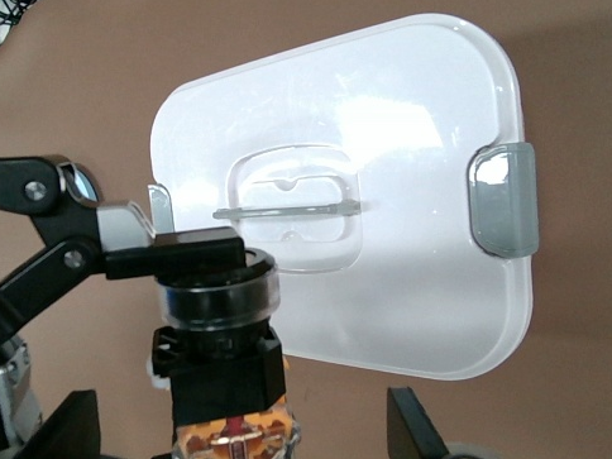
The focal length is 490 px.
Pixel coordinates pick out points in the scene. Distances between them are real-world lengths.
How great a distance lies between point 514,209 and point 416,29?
0.402ft

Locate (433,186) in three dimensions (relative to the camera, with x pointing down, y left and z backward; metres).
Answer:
(-0.027, -0.079, -0.313)

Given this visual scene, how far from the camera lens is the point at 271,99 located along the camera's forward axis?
0.370 m

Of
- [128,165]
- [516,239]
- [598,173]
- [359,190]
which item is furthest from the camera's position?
[128,165]

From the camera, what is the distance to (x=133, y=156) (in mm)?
723

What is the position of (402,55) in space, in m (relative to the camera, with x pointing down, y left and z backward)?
(-0.109, -0.060, -0.308)

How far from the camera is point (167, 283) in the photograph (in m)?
0.180

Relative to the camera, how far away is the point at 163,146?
44.8 centimetres

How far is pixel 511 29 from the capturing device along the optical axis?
0.412 m

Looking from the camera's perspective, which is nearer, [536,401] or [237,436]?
[237,436]

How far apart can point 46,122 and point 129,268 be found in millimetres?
820

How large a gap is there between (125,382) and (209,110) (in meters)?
0.603

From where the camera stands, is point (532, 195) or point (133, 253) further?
point (532, 195)

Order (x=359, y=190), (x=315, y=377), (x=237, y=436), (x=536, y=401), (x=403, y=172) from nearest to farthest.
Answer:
1. (x=237, y=436)
2. (x=403, y=172)
3. (x=359, y=190)
4. (x=536, y=401)
5. (x=315, y=377)

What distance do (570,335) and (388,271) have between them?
7.64 inches

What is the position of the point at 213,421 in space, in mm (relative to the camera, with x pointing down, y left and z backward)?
(69, 34, -175)

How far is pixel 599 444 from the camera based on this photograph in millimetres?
424

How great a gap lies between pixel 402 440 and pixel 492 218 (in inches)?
7.52

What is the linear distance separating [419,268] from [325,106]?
0.129 m

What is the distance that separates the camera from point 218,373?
0.571 ft

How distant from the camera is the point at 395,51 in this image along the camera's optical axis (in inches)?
12.19

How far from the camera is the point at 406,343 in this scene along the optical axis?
13.48 inches

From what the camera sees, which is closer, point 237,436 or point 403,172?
point 237,436
